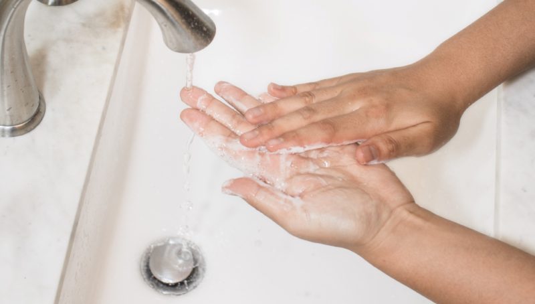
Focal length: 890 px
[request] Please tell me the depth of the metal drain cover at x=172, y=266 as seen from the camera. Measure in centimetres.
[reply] 79.8
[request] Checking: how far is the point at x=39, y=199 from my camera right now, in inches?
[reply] 26.2
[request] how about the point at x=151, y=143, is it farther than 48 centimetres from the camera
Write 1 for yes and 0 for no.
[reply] 1
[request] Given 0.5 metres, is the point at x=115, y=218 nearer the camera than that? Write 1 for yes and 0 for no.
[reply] 0
